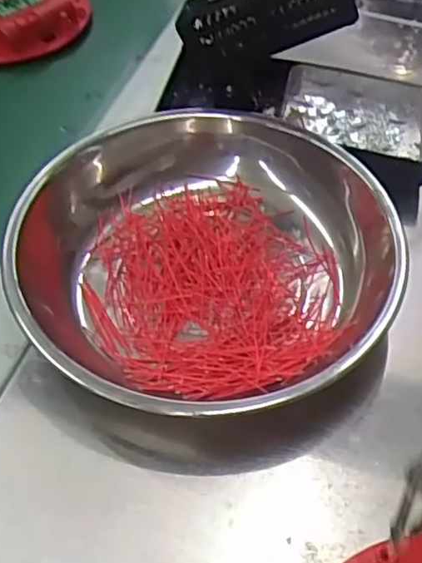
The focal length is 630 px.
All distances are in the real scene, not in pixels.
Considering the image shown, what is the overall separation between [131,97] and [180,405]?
286mm

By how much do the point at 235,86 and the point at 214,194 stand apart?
0.067 metres

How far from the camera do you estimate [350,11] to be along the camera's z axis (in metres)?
0.329

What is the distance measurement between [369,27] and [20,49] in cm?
26.2

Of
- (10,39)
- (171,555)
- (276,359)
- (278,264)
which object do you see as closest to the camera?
(171,555)

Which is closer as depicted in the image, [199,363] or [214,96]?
[199,363]

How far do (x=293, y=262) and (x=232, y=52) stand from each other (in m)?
0.125

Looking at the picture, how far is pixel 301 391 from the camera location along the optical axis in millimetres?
265

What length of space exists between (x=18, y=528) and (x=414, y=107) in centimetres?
33.9

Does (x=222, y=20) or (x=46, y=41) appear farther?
(x=46, y=41)

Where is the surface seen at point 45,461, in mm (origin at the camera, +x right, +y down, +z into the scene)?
(-74, 81, 285)

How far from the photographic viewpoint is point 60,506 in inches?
10.64

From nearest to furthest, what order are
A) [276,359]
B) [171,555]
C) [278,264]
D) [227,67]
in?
1. [171,555]
2. [276,359]
3. [278,264]
4. [227,67]

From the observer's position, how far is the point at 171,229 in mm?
350

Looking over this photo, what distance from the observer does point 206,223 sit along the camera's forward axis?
35.7 centimetres

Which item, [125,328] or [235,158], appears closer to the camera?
[125,328]

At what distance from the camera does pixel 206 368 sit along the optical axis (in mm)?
302

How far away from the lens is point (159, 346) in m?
0.314

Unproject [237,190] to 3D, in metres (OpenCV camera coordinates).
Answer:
(0.017, -0.053, 0.380)

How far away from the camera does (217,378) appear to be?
300mm

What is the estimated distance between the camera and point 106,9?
5.498 ft

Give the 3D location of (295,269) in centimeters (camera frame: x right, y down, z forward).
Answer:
(4.7, -0.6, 34.6)

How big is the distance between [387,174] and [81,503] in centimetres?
24.8
